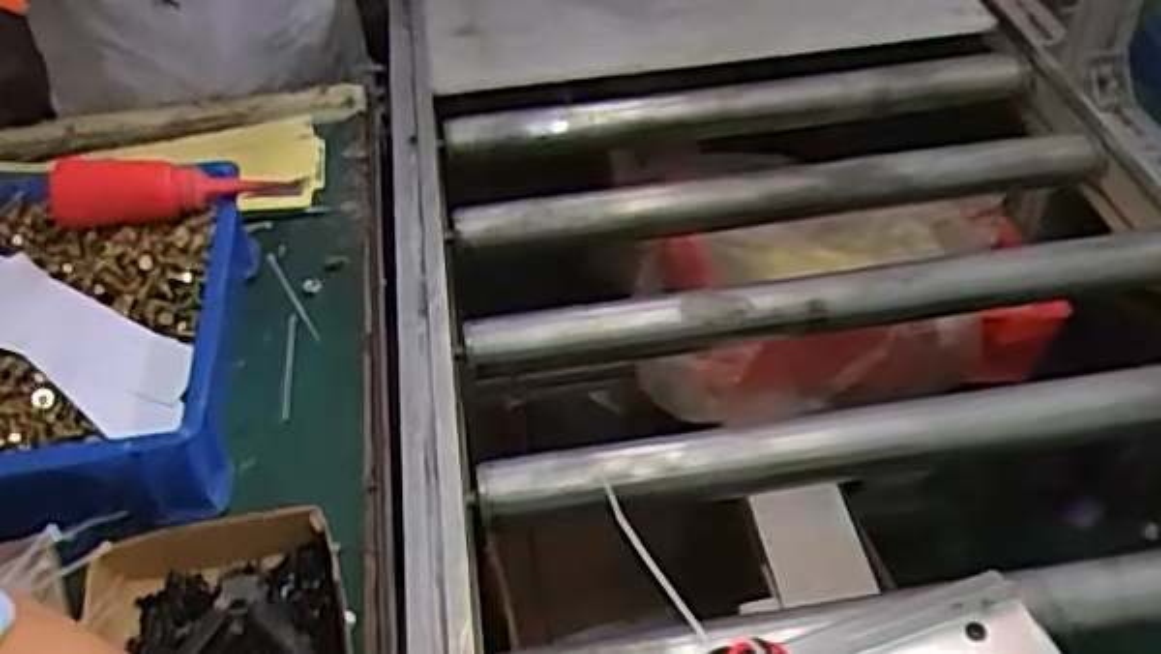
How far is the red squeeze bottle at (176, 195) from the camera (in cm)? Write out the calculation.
Endpoints: (48, 190), (302, 190)
Actual size ≈ 18.4 cm
Size in the image = 302 − 48 = 254 px
Focal length ≈ 1110 px
Distance from the camera = focal length × actual size / size in the image = 1110 × 18.4 / 254 = 80.4 cm
